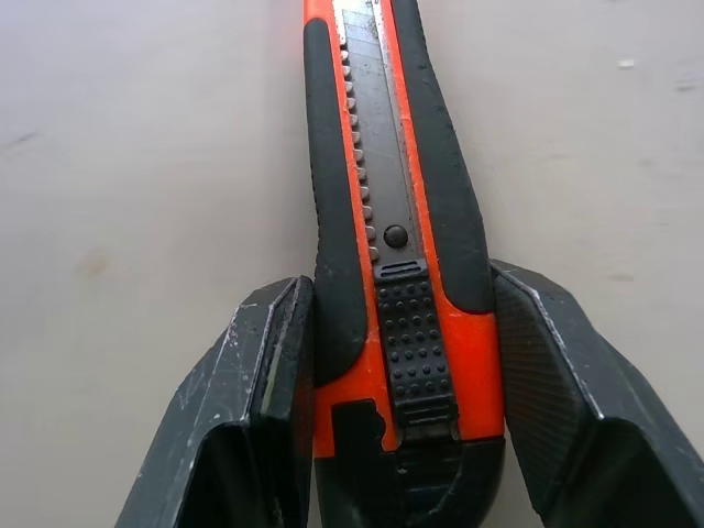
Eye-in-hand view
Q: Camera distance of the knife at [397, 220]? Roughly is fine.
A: About 9 centimeters
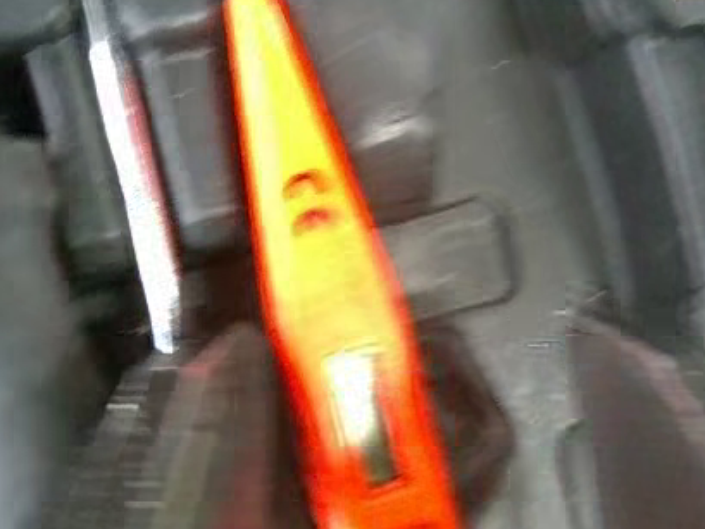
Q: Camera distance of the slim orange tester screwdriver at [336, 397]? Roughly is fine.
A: About 9 centimeters
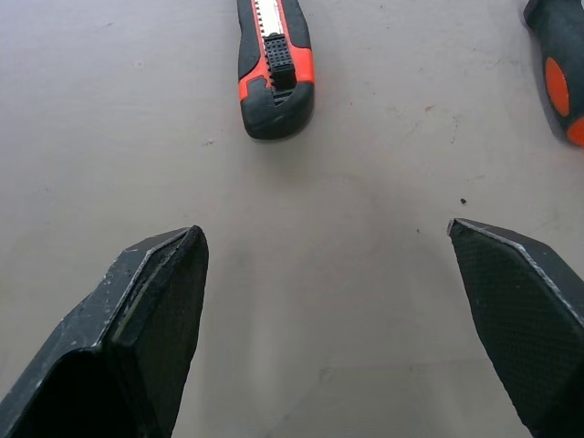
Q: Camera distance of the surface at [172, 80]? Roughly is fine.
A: About 18 centimeters
